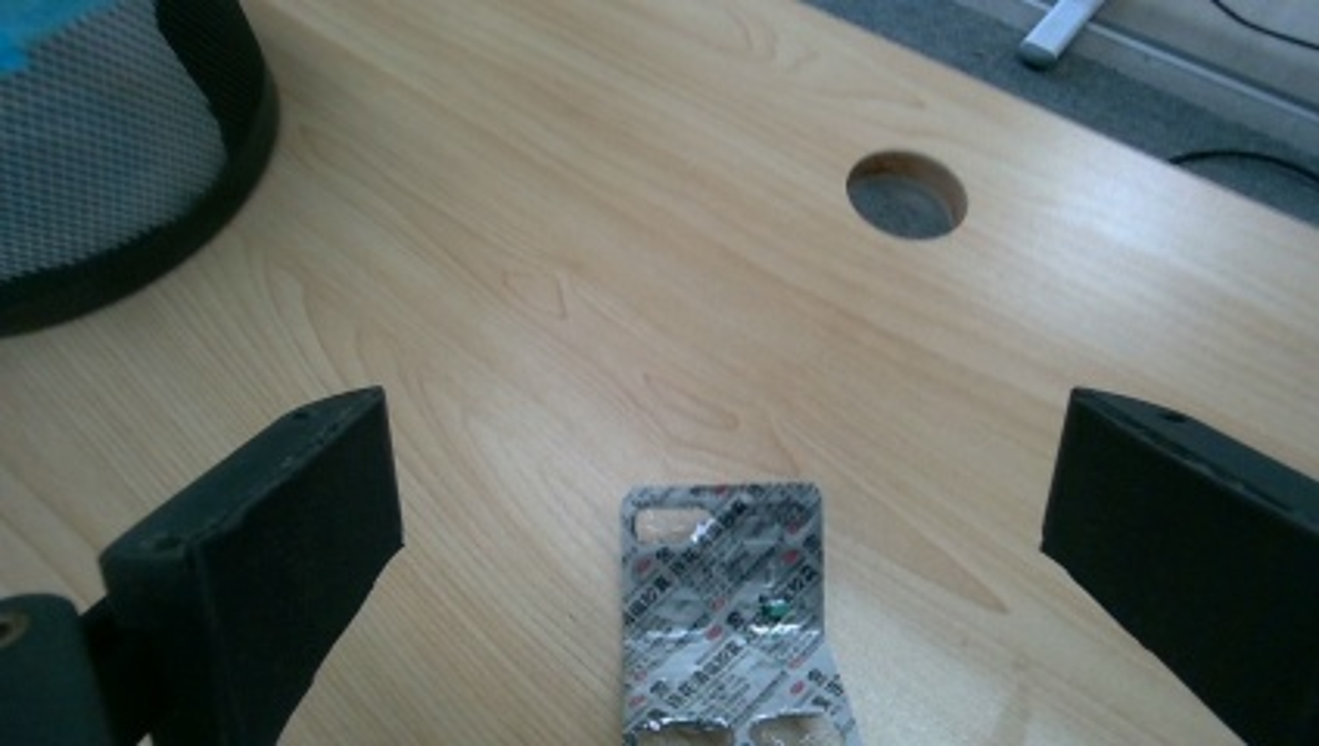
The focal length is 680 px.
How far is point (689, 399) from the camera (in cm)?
23.3
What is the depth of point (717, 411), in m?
0.231
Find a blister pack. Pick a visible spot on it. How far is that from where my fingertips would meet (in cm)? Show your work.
Where the fingertips would meet: pixel (712, 411), depth ≈ 11.2 cm
Blister pack: pixel (723, 613), depth ≈ 19.1 cm
Ahead = object depth - fingertip depth = 19.1 - 11.2 = 7.9 cm
Right of the fingertips ≈ 1.0 cm
Down from the fingertips ≈ 6.2 cm
Distance = √(ahead² + right² + down²) = √(7.9² + 1.0² + 6.2²) = 10.1 cm
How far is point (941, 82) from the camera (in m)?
0.314
